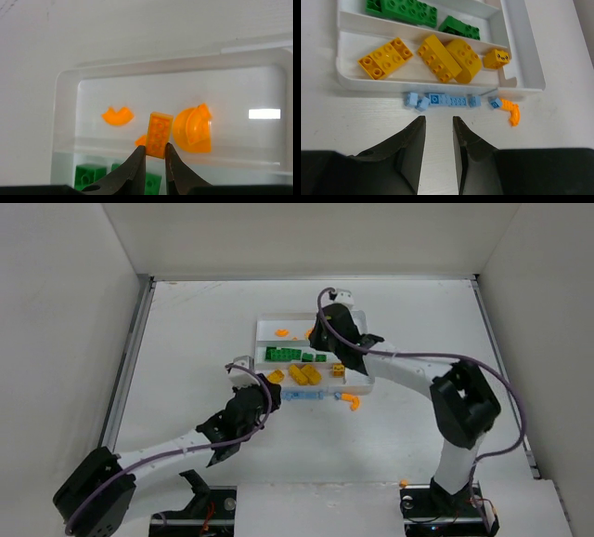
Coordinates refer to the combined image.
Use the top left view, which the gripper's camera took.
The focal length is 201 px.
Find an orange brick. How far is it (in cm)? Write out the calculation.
Pixel: (160, 132)
Edge pixels: (154, 156), (162, 113)
Span in the image = sqrt((162 - 154)^2 + (156 - 113)^2) = 44 px
Actual span ≈ 3.2 cm
Depth = focal length * actual span / span in the image = 201 * 3.2 / 44 = 14.6 cm
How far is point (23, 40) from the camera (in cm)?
33.5
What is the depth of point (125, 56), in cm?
25.7
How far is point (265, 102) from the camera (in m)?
0.19
